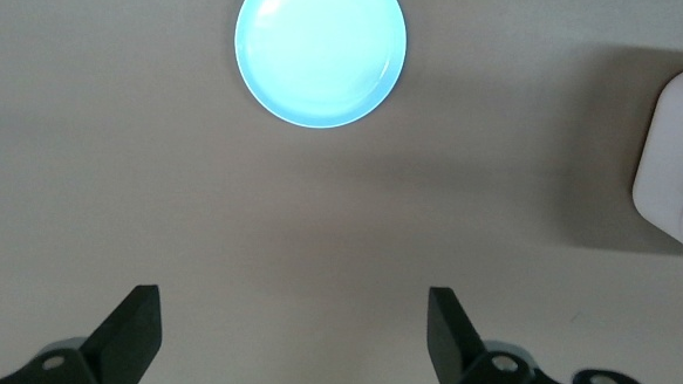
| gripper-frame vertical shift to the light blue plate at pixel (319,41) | up: 142 millimetres |
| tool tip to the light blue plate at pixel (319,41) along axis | 352 millimetres |
